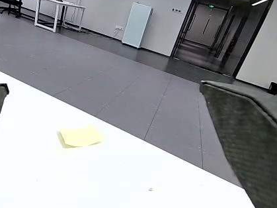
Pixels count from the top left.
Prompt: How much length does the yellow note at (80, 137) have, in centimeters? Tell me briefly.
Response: 8.3 cm end to end.

